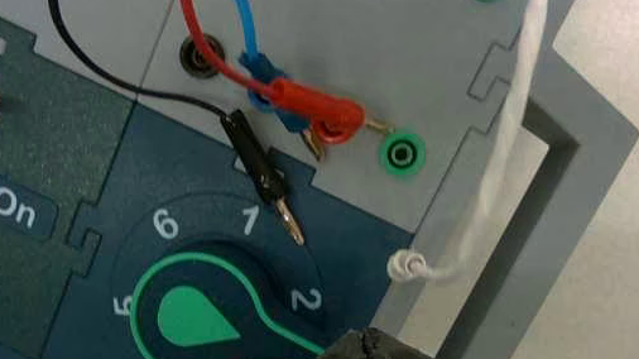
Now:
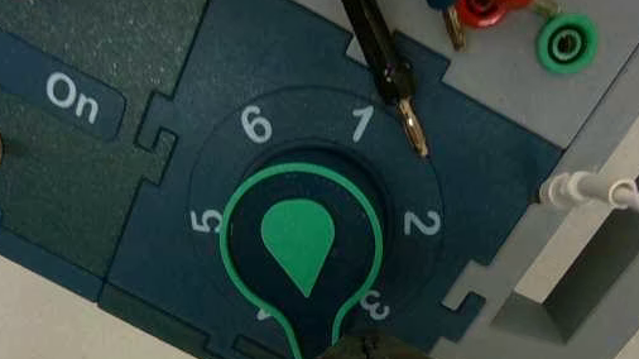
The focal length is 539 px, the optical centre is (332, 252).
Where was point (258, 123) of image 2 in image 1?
[167, 222]
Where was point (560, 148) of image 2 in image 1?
[409, 233]
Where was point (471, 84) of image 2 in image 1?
[334, 186]
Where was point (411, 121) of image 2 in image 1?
[286, 217]
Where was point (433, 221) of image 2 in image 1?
[315, 297]
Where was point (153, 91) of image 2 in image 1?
[81, 200]
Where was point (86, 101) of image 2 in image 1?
[25, 210]
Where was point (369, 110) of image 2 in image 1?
[255, 209]
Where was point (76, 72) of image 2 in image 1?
[17, 187]
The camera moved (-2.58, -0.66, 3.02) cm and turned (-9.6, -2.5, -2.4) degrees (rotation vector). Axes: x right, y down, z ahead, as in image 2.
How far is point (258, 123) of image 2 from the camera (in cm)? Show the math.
Match in image 1: (167, 222)
Lens distortion: small
Without the rotation = (167, 222) rotated by (9.6, 2.5, 2.4) degrees = (192, 124)
Shift in x = 192 − 258 = -66 px
Pixels from centre = 192 − 332 = -140 px
Depth = (focal length × move right − pixels from centre × move ahead) ÷ shift = (539 × (-2.58) − (-140) × 3.02) ÷ (-66) = (-1390.62 − (-422.8)) ÷ (-66) = -967.82 ÷ (-66) = 14.7 cm
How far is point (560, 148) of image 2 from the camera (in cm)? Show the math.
Match in image 1: (409, 233)
Lens distortion: small
Without the rotation = (409, 233) rotated by (9.6, 2.5, 2.4) degrees = (438, 145)
Shift in x = 438 − 560 = -122 px
Pixels from centre = 438 − 332 = 106 px
Depth = (focal length × move right − pixels from centre × move ahead) ÷ shift = (539 × (-2.58) − 106 × 3.02) ÷ (-122) = (-1390.62 − 320.12) ÷ (-122) = -1710.74 ÷ (-122) = 14.0 cm
